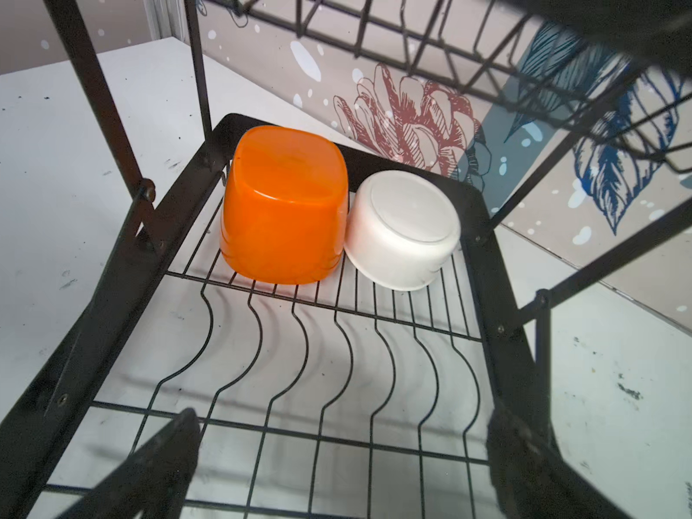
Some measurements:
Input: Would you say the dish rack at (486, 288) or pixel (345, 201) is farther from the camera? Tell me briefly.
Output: Probably the dish rack at (486, 288).
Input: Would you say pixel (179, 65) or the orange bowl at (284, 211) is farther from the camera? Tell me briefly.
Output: Probably pixel (179, 65).
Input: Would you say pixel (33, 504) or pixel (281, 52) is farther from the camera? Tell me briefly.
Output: Probably pixel (281, 52).
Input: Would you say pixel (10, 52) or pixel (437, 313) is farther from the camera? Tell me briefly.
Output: Probably pixel (10, 52).
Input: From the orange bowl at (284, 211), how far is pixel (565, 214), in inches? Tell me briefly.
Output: Best guess: 16 inches.
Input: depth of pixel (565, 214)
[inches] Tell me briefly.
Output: That's 16 inches.
